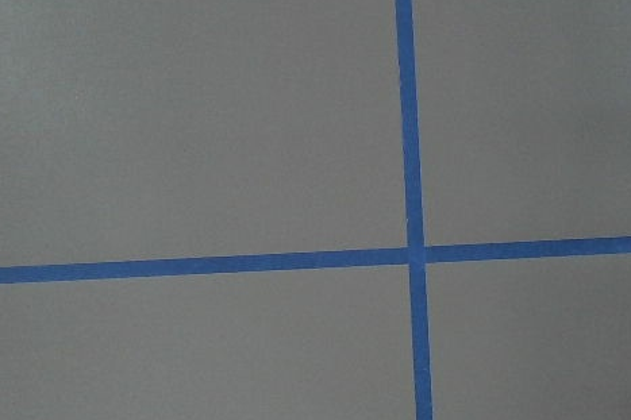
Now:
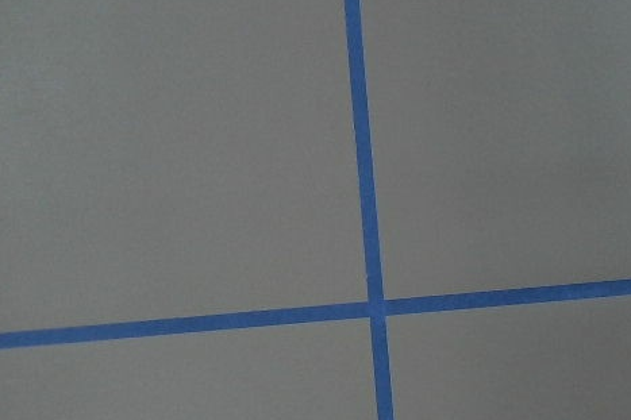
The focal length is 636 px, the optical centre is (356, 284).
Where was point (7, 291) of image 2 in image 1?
[30, 224]
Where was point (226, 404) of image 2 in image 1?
[255, 349]
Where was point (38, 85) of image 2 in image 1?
[66, 9]
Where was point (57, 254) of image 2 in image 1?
[83, 188]
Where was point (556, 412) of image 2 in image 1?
[600, 369]
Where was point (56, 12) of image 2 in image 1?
out of view
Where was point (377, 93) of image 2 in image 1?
[424, 28]
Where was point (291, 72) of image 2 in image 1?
[333, 2]
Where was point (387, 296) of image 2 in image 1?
[427, 243]
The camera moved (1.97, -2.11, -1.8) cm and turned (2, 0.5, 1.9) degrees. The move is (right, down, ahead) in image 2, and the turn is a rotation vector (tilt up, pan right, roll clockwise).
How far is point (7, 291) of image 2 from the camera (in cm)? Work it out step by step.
Same point in image 1: (30, 224)
Lens distortion: small
Corrected for the turn = (30, 224) rotated by (-2, -0.5, -1.9) degrees = (22, 257)
Disparity in y = 257 − 291 = -34 px
Pixels from centre = 257 − 284 = -27 px
Depth = (focal length × move down − pixels from centre × move ahead) / disparity = (636 × (-2.11) − (-27) × (-1.8)) / (-34) = (-1341.96 − 48.6) / (-34) = -1390.56 / (-34) = 40.9 cm
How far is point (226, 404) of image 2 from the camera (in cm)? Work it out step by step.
Same point in image 1: (255, 349)
Lens distortion: small
Corrected for the turn = (255, 349) rotated by (-2, -0.5, -1.9) degrees = (251, 375)
Disparity in y = 375 − 404 = -29 px
Pixels from centre = 375 − 284 = 91 px
Depth = (focal length × move down − pixels from centre × move ahead) / disparity = (636 × (-2.11) − 91 × (-1.8)) / (-29) = (-1341.96 − (-163.8)) / (-29) = -1178.16 / (-29) = 40.6 cm
